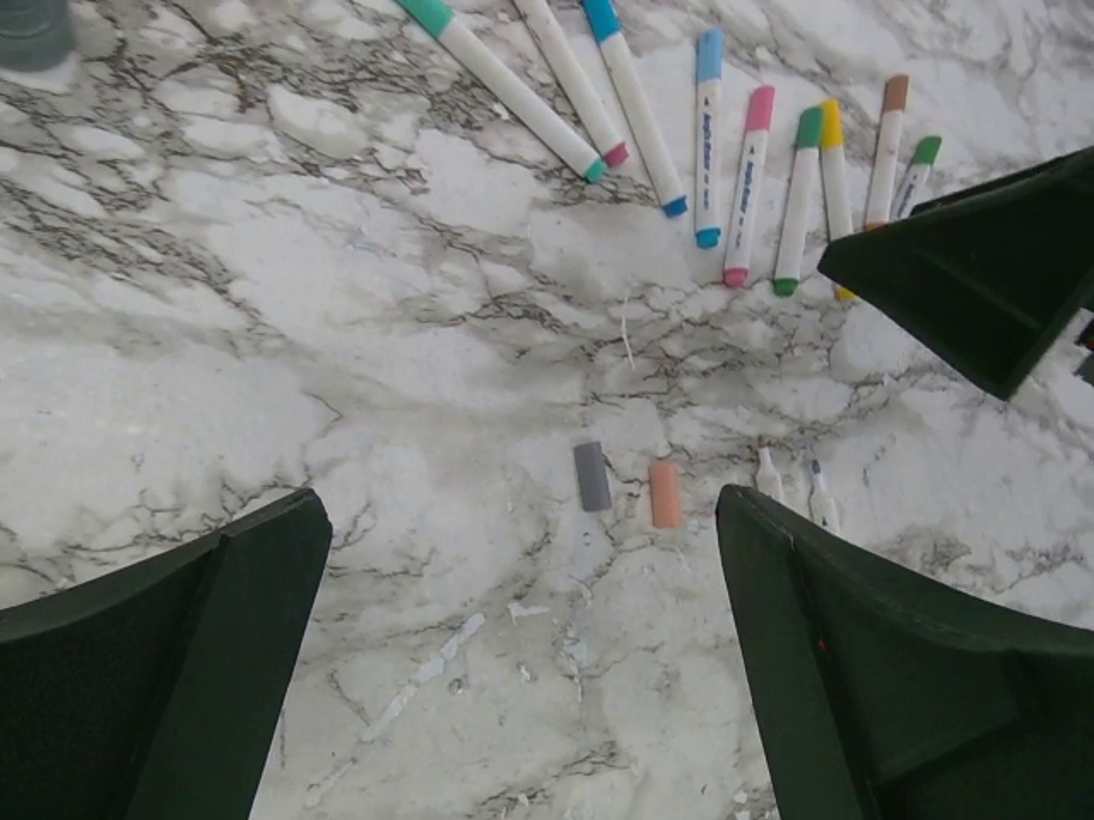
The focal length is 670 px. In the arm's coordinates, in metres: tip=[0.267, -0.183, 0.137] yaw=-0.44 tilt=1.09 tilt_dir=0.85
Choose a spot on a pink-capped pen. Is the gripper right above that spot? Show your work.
Pink-capped pen: at (758, 123)
Spot straight below the gripper: (382, 509)
Offset right in the image ~ 0.200 m
Offset up in the image ~ 0.212 m
Image right, in the arm's axes = (cos(yaw), sin(yaw)) = (cos(-0.44), sin(-0.44)) = (0.905, -0.426)
Image up, in the arm's axes = (-sin(yaw), cos(yaw)) = (0.426, 0.905)
Move = offset right * image right + offset up * image up = 0.200 * (0.905, -0.426) + 0.212 * (0.426, 0.905) = (0.271, 0.107) m
Target = tip + move = (0.267, -0.183) + (0.271, 0.107) = (0.538, -0.076) m
Length of the move = sqrt(0.271**2 + 0.107**2) = 0.291 m
Lined up (within 0.02 m)? 0.291 >= 0.02, so no
